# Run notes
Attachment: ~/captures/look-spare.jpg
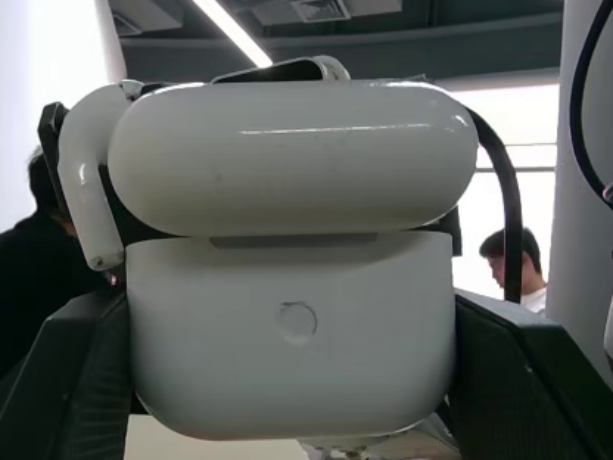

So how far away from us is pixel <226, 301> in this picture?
Along the camera's viewing axis, pixel <226, 301> is 8.3 centimetres out.

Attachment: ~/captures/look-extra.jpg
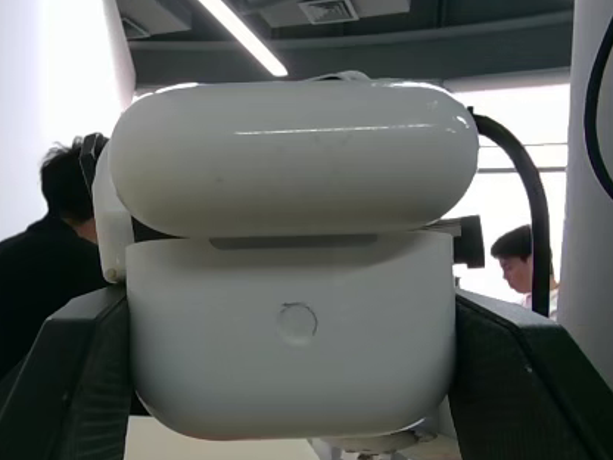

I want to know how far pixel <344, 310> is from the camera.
Relative to the camera, pixel <344, 310> sits at a depth of 8.6 centimetres.

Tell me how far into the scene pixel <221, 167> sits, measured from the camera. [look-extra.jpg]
Pixel <221, 167> has a depth from the camera of 7.5 centimetres.

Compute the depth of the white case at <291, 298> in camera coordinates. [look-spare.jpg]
The distance between the lens and the white case at <291, 298> is 8.4 centimetres.

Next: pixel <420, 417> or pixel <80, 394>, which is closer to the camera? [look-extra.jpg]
Comparing pixel <420, 417> and pixel <80, 394>, the smaller distance from the camera belongs to pixel <80, 394>.

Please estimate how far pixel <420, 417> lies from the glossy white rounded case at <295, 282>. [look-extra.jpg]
In the real scene, pixel <420, 417> and the glossy white rounded case at <295, 282> are separated by 2.8 centimetres, point to point.

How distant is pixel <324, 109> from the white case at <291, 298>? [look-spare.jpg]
The vector from the white case at <291, 298> to pixel <324, 109> has a length of 2.7 centimetres.

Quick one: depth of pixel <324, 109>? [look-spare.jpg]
The camera sees pixel <324, 109> at a depth of 7.8 centimetres.

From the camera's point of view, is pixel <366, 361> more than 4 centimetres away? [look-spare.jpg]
yes

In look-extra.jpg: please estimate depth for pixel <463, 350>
Seen from the camera, pixel <463, 350> lies at a depth of 9.0 centimetres.

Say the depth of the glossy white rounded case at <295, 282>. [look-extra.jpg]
From the lens, the glossy white rounded case at <295, 282> is about 8.6 centimetres away.

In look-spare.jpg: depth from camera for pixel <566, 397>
The range from the camera to pixel <566, 397> is 6.6 centimetres.

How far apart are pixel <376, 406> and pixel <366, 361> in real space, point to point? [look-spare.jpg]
A straight line from pixel <376, 406> to pixel <366, 361> would be 0.7 centimetres long.

